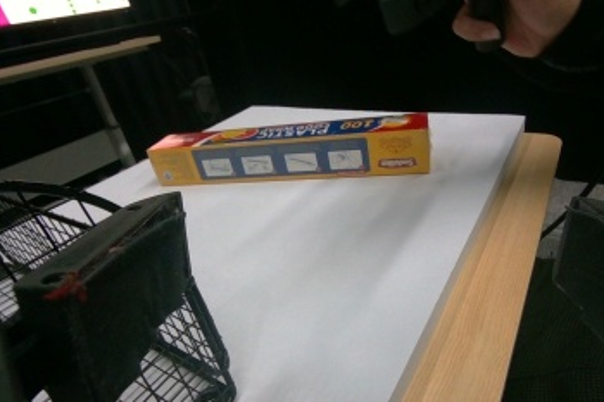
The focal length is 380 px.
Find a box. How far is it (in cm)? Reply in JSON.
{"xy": [368, 147], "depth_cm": 41.2}
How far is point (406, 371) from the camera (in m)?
0.220
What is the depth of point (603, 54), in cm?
30.6
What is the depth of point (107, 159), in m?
1.537
